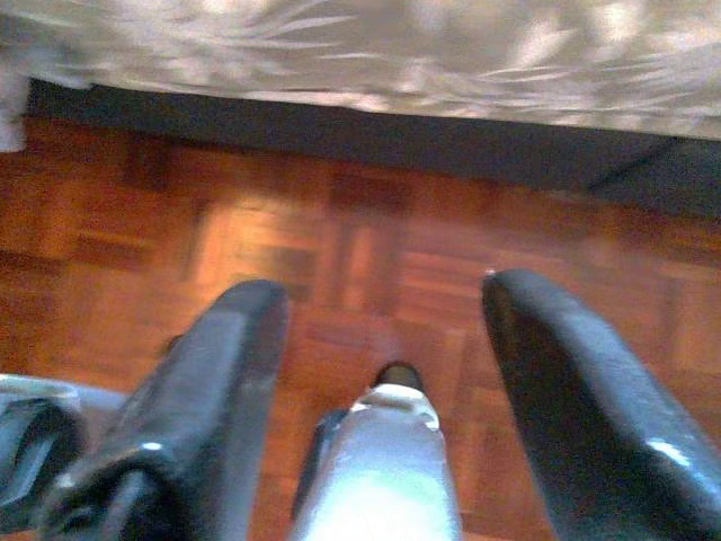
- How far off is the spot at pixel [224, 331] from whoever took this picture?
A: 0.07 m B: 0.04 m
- A
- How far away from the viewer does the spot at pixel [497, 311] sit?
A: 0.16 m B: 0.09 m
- B
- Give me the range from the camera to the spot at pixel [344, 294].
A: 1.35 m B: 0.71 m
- B
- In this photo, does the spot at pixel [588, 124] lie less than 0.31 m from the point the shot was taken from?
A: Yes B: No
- B
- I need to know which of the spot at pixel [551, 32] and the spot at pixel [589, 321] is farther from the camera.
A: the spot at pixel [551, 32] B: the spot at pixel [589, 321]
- A
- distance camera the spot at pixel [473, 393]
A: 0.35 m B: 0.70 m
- B
